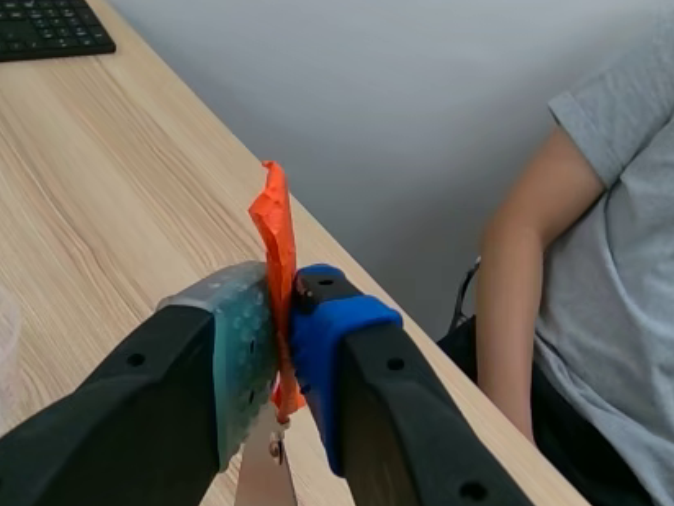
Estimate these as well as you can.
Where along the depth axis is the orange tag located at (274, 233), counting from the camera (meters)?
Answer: 0.114m
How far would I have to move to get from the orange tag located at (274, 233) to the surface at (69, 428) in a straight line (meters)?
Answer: 0.052m
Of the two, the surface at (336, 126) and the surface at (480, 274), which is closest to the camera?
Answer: The surface at (480, 274)
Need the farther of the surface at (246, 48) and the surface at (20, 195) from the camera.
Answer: The surface at (246, 48)
